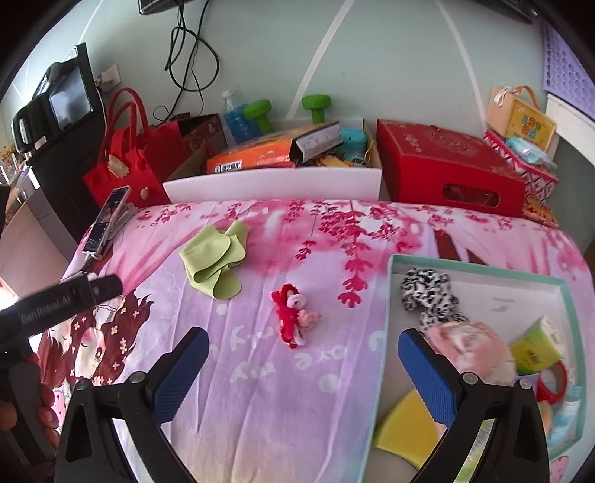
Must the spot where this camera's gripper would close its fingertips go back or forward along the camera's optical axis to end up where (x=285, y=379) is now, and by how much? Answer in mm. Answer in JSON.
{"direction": "forward", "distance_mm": 50}

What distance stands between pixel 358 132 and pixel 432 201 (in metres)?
0.246

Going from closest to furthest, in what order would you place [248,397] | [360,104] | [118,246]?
[248,397], [118,246], [360,104]

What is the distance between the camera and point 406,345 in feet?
0.304

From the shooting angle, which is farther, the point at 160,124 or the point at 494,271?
the point at 160,124

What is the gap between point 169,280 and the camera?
25.8 centimetres

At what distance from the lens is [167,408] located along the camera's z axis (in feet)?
0.198

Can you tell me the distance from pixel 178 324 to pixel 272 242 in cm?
15.1

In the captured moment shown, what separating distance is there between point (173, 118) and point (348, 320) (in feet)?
2.273

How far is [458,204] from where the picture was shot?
1.145 ft

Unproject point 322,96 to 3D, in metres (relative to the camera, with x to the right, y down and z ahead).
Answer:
(0.050, -0.390, 0.432)

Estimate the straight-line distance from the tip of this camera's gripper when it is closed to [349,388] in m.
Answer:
0.089

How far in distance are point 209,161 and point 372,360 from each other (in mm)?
466

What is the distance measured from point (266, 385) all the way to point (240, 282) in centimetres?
11.6

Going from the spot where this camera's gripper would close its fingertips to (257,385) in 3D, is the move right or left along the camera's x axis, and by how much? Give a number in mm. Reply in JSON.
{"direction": "left", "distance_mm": 40}

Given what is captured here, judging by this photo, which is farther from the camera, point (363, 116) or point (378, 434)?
point (363, 116)

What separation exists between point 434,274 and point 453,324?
62 mm

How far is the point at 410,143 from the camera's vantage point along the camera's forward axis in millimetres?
366

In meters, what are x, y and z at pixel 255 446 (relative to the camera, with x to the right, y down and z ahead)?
(-0.038, 0.150, 0.140)

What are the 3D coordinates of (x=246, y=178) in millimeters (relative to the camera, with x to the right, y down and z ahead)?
(-89, -137, 347)

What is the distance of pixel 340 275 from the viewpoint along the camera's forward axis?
9.54 inches

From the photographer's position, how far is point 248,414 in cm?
15.9

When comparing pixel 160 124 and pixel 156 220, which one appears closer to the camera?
pixel 156 220

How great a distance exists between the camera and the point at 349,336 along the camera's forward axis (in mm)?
200

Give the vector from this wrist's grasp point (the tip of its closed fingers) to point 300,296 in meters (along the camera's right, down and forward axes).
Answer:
(-0.002, -0.006, 0.072)

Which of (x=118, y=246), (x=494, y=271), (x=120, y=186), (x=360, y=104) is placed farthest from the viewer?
(x=360, y=104)

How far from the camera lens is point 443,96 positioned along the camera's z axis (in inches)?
15.41
